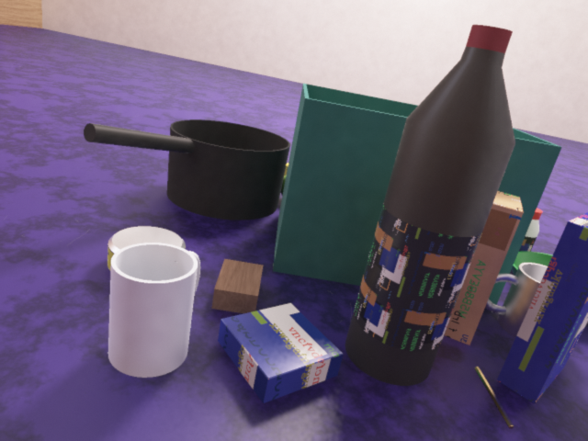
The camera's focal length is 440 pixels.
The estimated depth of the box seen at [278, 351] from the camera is 38.4 centimeters.
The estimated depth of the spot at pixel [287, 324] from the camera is 42.2 centimeters.
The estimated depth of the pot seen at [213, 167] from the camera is 66.1 centimeters.
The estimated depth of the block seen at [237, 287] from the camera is 47.2 centimeters.
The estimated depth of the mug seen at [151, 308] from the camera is 33.9 centimeters.
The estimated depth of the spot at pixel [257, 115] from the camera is 165.8 centimeters.
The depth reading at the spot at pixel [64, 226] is 57.9 centimeters.
